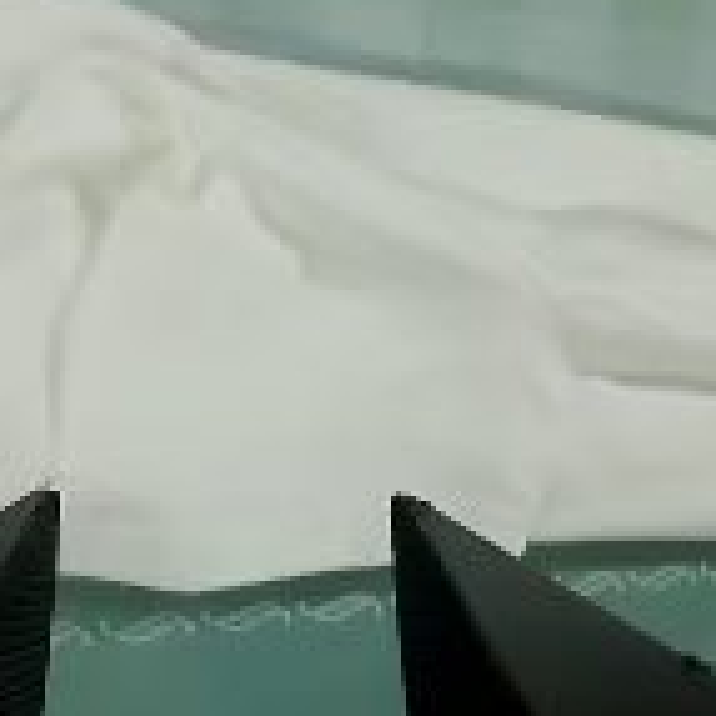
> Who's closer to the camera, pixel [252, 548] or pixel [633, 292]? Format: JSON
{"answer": "pixel [252, 548]"}
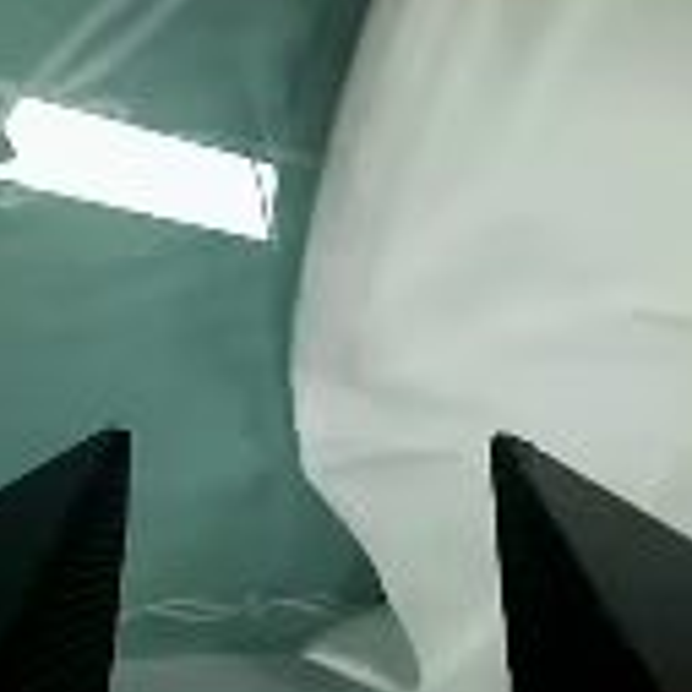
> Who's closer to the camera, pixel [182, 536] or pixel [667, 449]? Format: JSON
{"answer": "pixel [182, 536]"}
